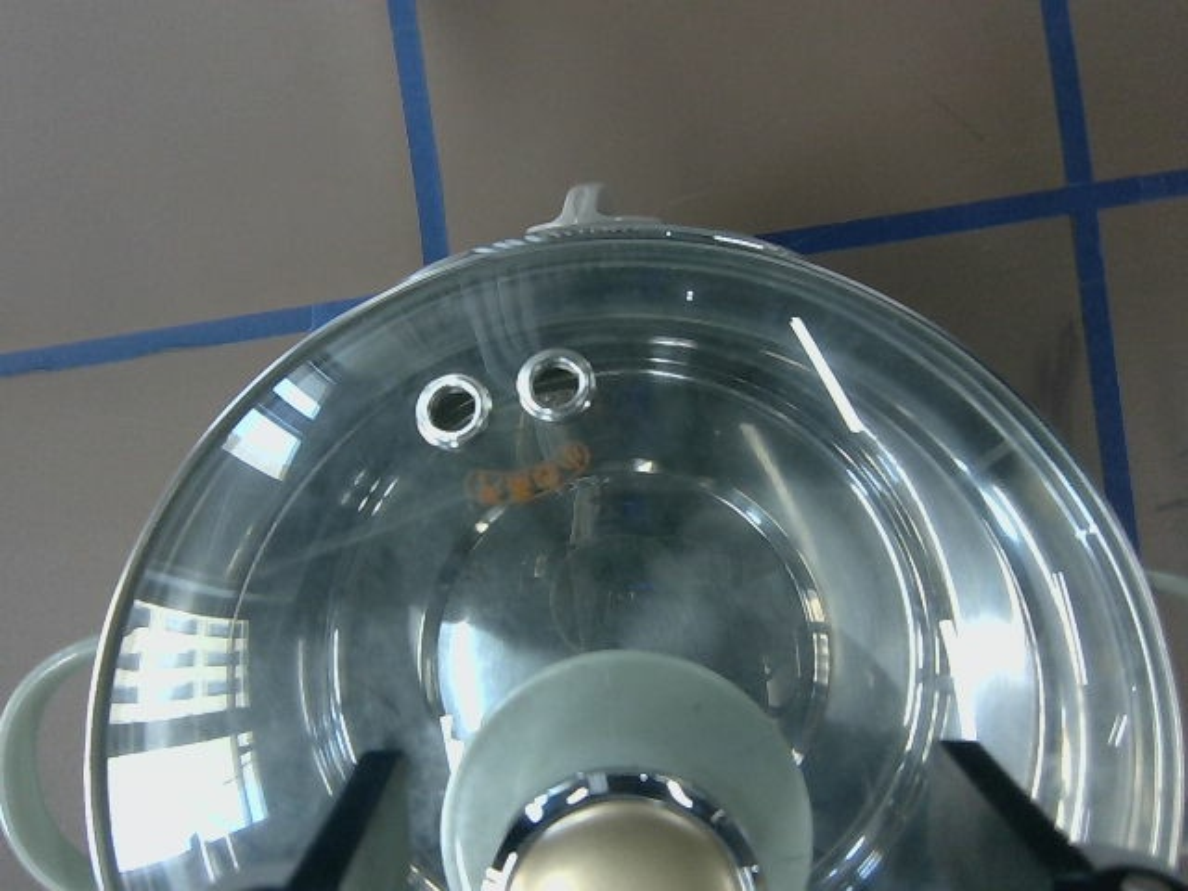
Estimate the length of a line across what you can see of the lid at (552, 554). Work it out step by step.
Real size: about 21.4 cm
Edge pixels: (133, 556), (1128, 552)
Apparent size = sqrt((1128 - 133)^2 + (556 - 552)^2) = 995 px
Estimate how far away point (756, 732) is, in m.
0.158
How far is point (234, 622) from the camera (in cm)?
21.0
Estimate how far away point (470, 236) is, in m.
0.320
